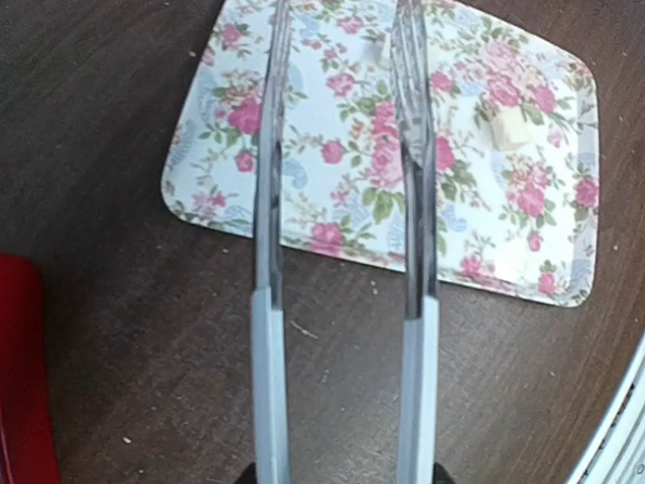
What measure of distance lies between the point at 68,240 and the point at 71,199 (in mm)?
26

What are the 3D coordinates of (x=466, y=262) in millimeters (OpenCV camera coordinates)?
(93, 12, 262)

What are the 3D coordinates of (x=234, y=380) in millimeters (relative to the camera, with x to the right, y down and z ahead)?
(-52, 80, 233)

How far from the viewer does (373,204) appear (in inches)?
10.11

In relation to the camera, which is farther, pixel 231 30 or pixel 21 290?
pixel 231 30

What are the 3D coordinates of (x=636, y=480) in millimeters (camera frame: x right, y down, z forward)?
(281, 210, 260)

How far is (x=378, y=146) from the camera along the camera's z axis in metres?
0.262

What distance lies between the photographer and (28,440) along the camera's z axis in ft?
0.591

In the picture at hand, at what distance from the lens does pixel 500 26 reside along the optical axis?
285 millimetres

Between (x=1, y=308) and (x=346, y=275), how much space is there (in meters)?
0.198

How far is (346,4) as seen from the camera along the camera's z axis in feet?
0.911

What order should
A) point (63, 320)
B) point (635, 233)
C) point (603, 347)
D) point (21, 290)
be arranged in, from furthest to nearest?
point (635, 233) → point (603, 347) → point (63, 320) → point (21, 290)

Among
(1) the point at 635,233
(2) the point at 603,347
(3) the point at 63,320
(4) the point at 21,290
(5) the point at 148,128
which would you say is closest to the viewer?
(4) the point at 21,290

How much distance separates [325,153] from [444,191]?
8.1 cm

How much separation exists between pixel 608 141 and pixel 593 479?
289 mm

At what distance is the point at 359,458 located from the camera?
236 mm

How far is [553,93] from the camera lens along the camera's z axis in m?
0.296

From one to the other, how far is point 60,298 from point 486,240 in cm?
27.6

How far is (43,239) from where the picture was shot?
8.96 inches

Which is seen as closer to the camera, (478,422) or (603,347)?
(478,422)

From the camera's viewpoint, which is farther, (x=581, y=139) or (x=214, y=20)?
(x=581, y=139)

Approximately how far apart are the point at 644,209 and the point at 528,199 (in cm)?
14.3

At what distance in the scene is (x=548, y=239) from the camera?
10.79 inches
